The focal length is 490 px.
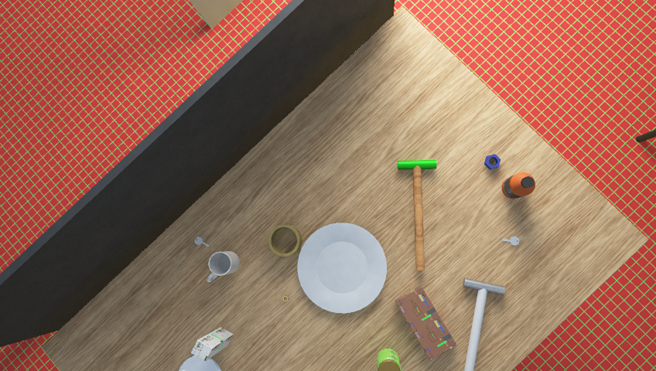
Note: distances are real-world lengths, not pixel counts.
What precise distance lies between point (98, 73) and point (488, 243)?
6.327 feet

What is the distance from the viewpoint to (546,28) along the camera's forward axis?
7.042 ft

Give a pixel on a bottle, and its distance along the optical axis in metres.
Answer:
[518,185], 1.290 metres

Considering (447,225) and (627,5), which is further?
(627,5)

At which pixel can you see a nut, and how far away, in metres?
(493,157), 1.403 metres

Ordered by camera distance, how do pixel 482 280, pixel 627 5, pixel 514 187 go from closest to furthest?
pixel 514 187 < pixel 482 280 < pixel 627 5

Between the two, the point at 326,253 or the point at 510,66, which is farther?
the point at 510,66

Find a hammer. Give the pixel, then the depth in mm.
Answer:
(418, 204), 1399 mm

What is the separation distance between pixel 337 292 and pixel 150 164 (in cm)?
62.7

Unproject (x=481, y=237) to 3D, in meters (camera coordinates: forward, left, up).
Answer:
(1.398, -0.439, -0.149)

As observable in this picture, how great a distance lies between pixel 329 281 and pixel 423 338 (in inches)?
12.02

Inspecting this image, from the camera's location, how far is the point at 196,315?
1448 millimetres

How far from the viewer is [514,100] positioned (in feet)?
6.969

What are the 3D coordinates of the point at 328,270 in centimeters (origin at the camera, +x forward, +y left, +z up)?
(142.3, -0.1, -24.9)

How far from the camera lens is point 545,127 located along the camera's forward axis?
209.9 centimetres

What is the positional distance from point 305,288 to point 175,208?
48.8 centimetres

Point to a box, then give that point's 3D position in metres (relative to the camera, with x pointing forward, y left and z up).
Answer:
[425,322], at (1.350, -0.270, -0.379)

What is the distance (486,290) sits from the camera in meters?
1.357

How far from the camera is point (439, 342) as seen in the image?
4.400 feet

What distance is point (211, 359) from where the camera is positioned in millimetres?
1417

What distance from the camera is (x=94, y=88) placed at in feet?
7.583
